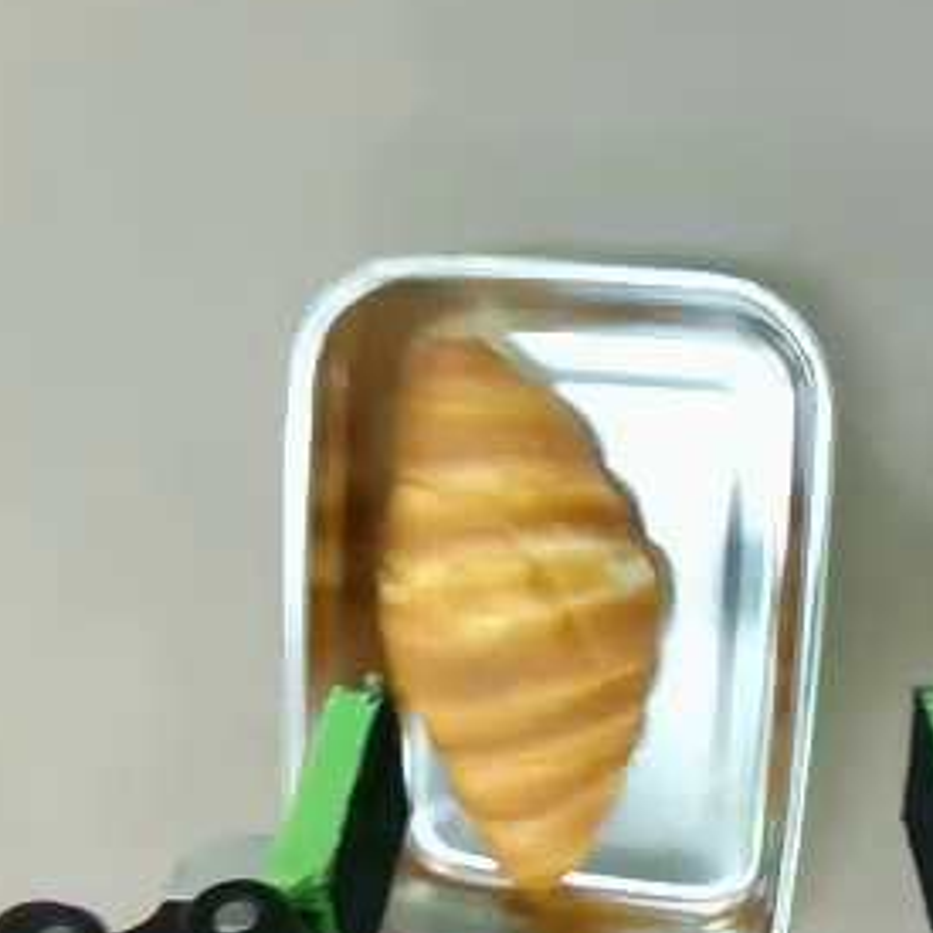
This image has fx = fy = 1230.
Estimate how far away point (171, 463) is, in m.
0.36
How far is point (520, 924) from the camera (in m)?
0.32
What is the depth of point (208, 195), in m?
0.36
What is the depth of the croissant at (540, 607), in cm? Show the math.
Physical span ≈ 7.3 cm
Edge pixels: (378, 607), (666, 607)
Span in pixels = 666 − 378 = 288 px
Depth = focal length × physical span ÷ span in pixels = 1230 × 7.3 ÷ 288 = 31.2 cm
